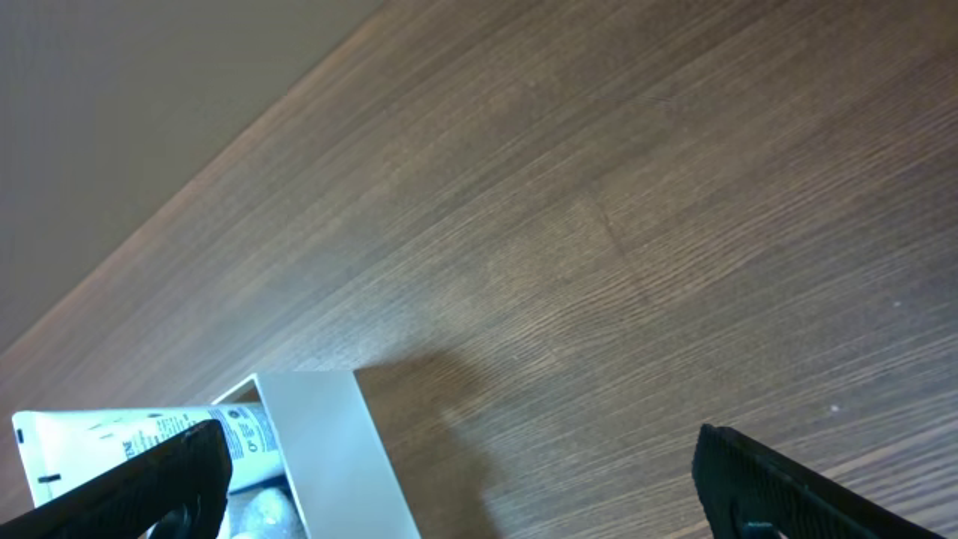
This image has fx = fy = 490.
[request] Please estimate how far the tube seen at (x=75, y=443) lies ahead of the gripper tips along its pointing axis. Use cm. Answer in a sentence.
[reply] Looking down the gripper's axis, the fingertips are behind the tube seen at (x=75, y=443) by 10.6 cm.
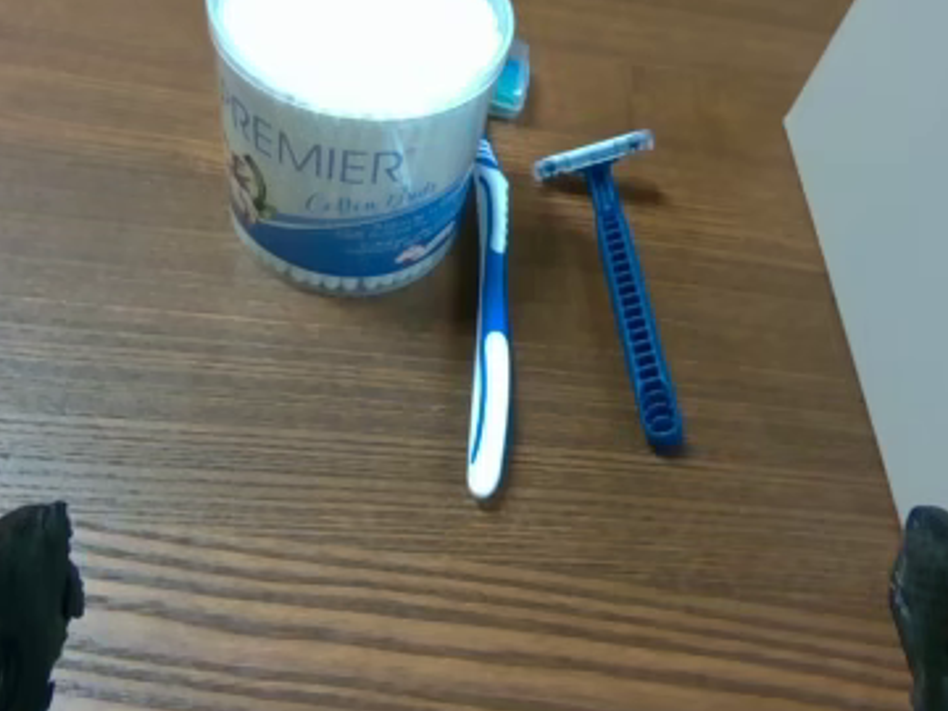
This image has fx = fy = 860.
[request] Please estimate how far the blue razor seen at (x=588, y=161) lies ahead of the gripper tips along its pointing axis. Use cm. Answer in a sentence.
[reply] Looking down the gripper's axis, the fingertips are behind the blue razor seen at (x=588, y=161) by 20.9 cm.
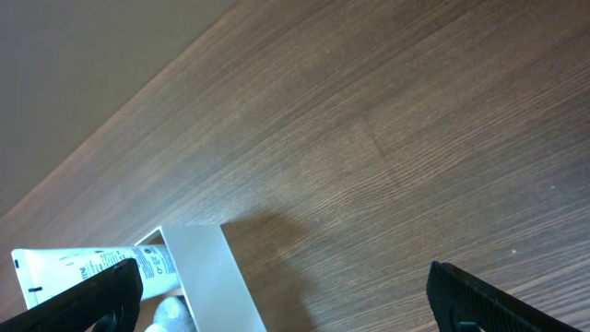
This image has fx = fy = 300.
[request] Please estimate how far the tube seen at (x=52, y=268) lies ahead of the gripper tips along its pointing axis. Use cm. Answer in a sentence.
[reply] Looking down the gripper's axis, the fingertips are behind the tube seen at (x=52, y=268) by 11.1 cm.
